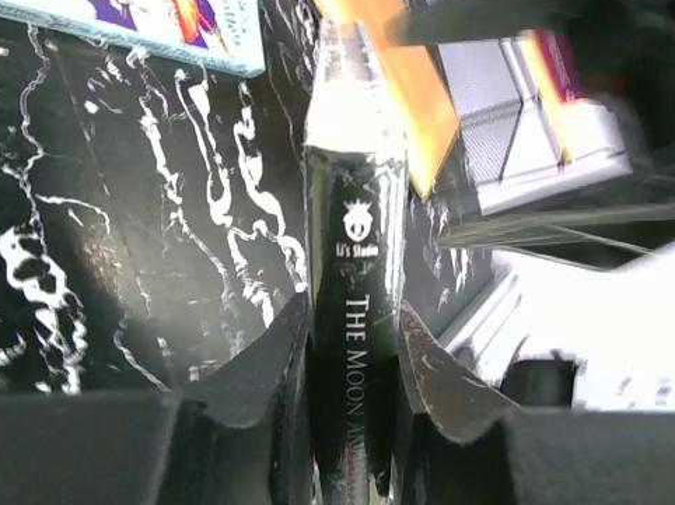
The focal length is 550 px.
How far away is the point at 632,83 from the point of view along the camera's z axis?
184 millimetres

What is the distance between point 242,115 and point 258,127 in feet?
0.052

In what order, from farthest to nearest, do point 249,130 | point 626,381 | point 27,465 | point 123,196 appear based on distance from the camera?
point 626,381, point 249,130, point 123,196, point 27,465

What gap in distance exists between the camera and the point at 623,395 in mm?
425

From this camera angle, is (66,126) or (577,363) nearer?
(66,126)

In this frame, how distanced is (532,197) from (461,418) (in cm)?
13.1

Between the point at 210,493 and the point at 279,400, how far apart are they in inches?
1.25

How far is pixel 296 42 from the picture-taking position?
461mm

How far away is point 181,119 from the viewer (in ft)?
1.170

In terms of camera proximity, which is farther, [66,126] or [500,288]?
[500,288]

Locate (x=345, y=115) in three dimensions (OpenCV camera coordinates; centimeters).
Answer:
(0.1, -2.4, 9.4)

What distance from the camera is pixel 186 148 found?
358mm

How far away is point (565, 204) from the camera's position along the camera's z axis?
0.177 meters

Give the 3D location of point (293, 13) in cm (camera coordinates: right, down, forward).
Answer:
(-3.8, -20.6, 46.6)

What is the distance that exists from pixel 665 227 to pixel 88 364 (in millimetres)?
272

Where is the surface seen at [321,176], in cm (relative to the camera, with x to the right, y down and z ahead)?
(-0.2, -1.2, 8.6)

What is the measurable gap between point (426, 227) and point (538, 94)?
7.58 inches

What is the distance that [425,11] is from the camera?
224 millimetres

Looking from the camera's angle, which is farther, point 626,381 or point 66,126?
point 626,381

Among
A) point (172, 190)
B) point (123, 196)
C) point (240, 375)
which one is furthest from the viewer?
point (172, 190)

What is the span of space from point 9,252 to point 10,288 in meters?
0.017

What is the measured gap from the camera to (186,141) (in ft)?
1.175

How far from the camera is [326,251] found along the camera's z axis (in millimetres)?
92
